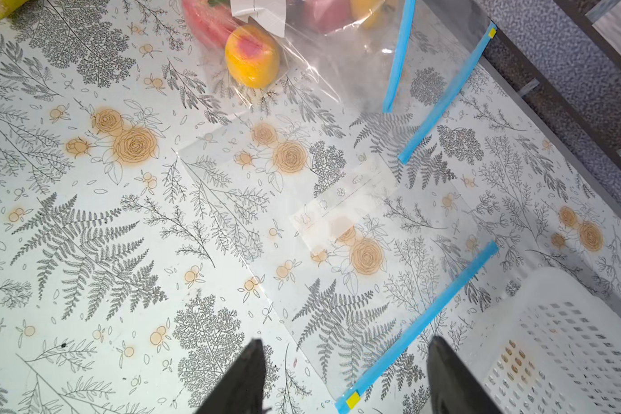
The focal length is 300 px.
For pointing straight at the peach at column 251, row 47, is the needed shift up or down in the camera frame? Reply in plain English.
Up, in the image.
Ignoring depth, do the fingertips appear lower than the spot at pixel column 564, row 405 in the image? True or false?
False.
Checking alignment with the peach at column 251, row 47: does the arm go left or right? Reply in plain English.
I'm going with left.
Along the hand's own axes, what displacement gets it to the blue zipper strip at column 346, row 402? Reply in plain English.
It's 0.2cm right, 24.0cm down and 12.2cm forward.
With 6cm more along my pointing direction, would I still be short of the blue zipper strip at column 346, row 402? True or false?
True
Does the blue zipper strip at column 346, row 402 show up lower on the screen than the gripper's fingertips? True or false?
True.
